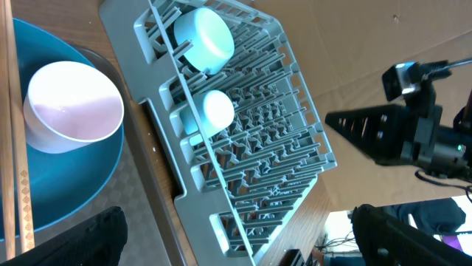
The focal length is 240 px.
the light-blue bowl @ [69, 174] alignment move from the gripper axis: Left 180 millimetres, down 80 millimetres
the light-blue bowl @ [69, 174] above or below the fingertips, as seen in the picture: Above
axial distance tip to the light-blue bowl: 138 millimetres
